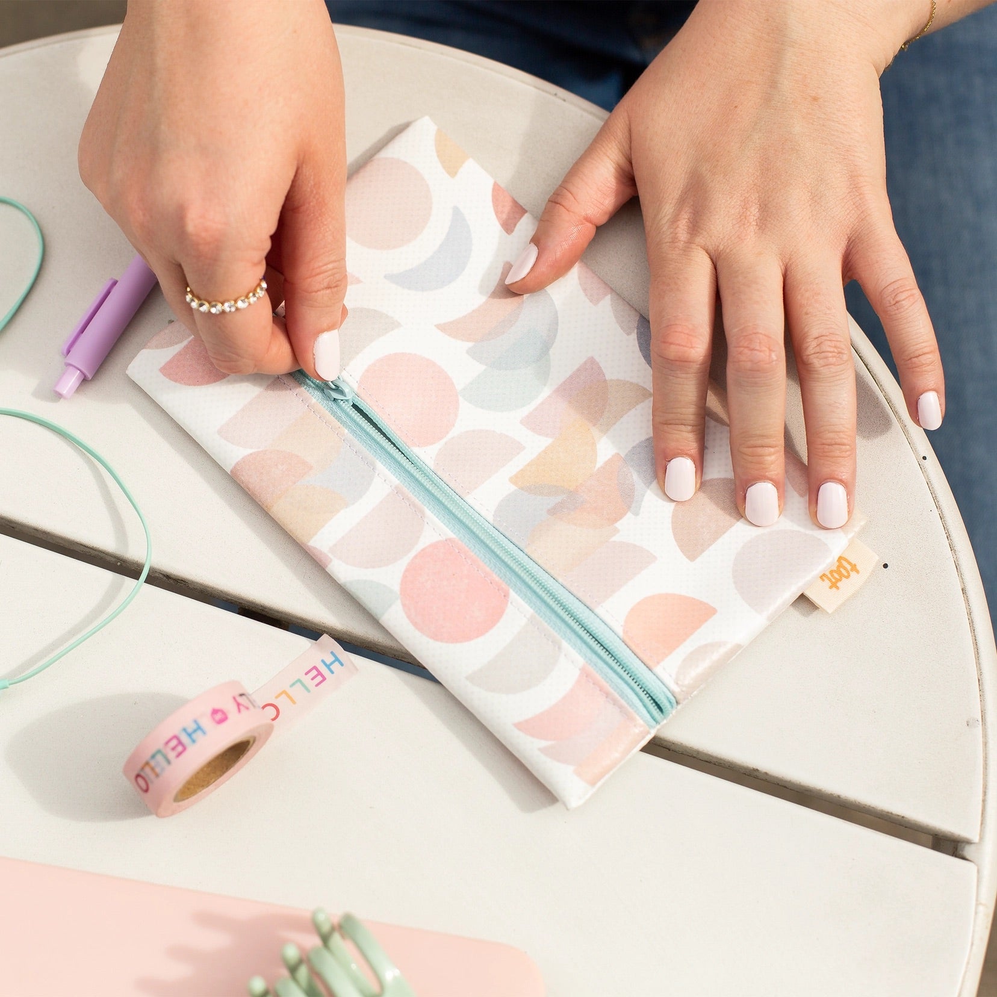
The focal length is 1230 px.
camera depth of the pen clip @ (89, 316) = 15.9 inches
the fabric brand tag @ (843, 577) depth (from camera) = 14.9 inches
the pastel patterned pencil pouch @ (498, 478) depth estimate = 14.9 inches
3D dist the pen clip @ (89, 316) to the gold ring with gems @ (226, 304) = 2.9 inches
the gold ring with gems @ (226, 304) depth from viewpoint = 14.0 inches
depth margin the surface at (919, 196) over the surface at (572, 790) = 5.1 inches
